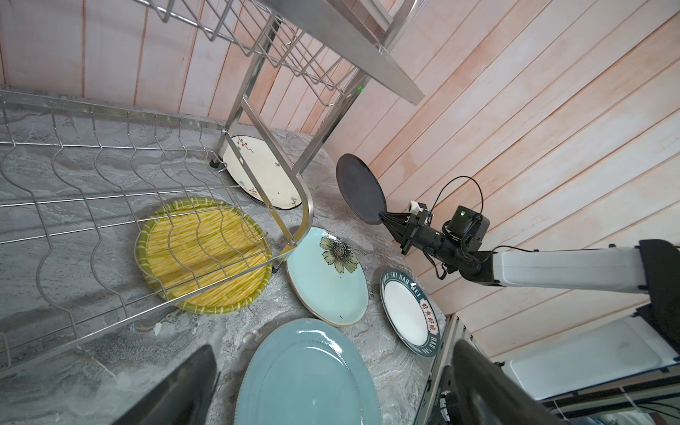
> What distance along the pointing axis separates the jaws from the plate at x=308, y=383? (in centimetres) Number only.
14.2
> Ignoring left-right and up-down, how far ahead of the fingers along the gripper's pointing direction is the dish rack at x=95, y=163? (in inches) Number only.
10.8
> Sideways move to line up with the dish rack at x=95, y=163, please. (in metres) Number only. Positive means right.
-0.328
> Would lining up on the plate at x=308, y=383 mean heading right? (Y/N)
N
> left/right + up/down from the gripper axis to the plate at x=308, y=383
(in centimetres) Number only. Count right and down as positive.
-3.2, 25.3
